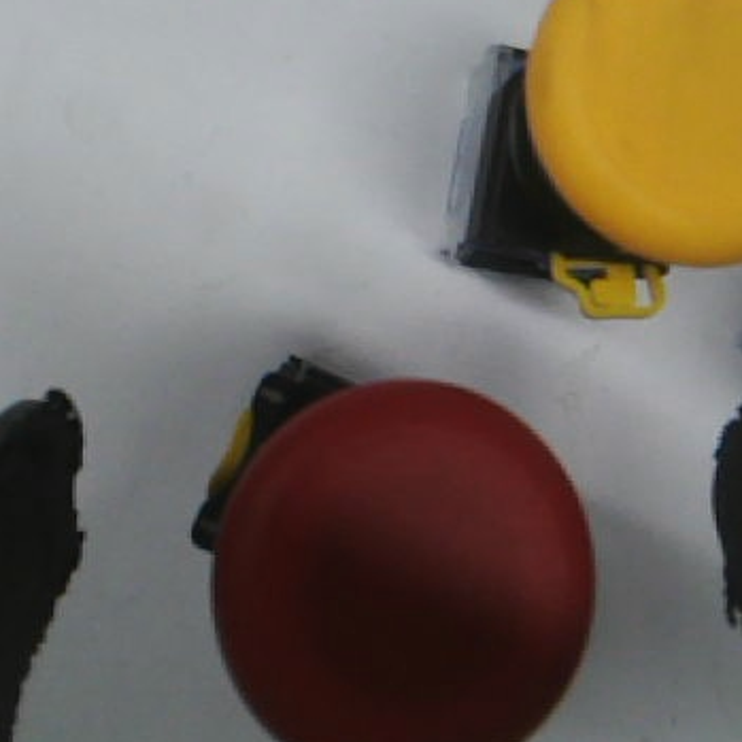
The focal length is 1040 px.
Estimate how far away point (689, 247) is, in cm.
11.3
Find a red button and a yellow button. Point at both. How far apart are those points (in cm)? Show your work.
Red button: pixel (402, 579), depth ≈ 10.2 cm
Yellow button: pixel (696, 79), depth ≈ 11.3 cm
Gap in the image plane ≈ 6.0 cm
Depth gap = 11.3 - 10.2 = 1.1 cm
Distance = √(gap in the image plane² + depth gap²) = √(6.0² + 1.1²) = 6.1 cm
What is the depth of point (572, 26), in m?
0.113
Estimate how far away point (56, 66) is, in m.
0.176
